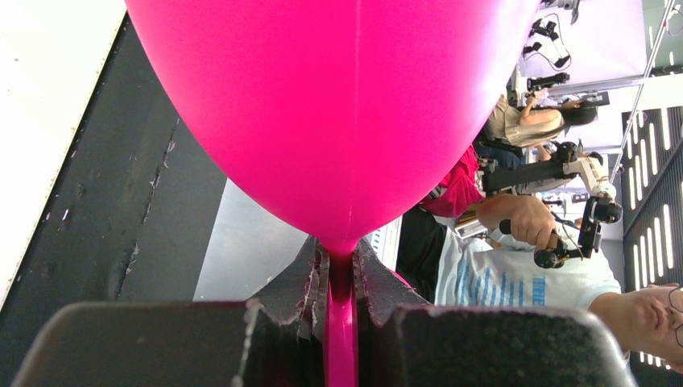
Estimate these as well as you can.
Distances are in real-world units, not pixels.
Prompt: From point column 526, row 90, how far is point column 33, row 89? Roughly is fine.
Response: I'd say 2662 millimetres.

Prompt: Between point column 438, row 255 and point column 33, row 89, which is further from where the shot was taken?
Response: My answer is point column 438, row 255.

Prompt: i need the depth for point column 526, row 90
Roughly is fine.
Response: Roughly 2369 millimetres.

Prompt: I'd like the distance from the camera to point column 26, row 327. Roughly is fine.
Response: Approximately 216 millimetres.

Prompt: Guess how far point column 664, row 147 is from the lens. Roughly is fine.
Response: It's about 3391 millimetres away.

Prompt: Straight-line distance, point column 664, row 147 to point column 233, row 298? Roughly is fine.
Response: About 4477 millimetres.

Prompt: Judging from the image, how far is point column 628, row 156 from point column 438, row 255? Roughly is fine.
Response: Around 4120 millimetres.

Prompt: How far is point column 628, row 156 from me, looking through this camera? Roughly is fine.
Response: The camera is 3862 millimetres from point column 628, row 156.

